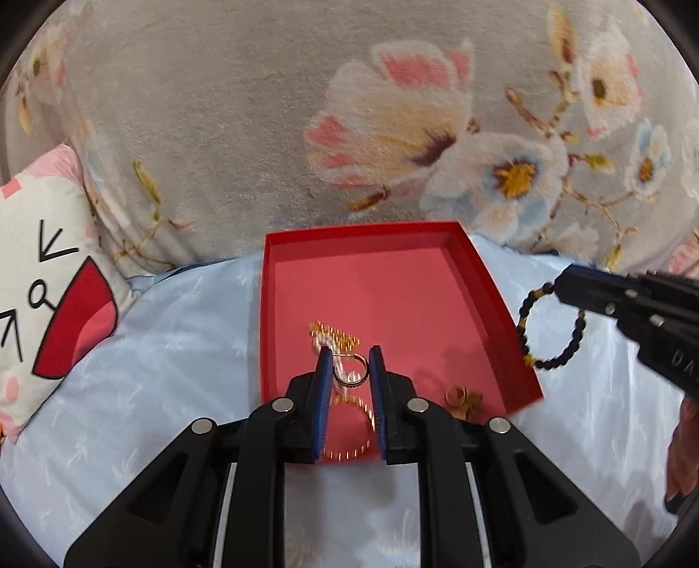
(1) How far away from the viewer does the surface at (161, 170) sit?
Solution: 0.251m from the camera.
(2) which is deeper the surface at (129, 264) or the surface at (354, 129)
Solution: The surface at (129, 264), it's more distant.
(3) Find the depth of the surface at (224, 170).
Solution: About 0.270m from the camera.
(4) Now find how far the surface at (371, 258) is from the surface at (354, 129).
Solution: They're about 0.160m apart.
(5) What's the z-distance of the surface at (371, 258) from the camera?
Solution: Approximately 0.339m.
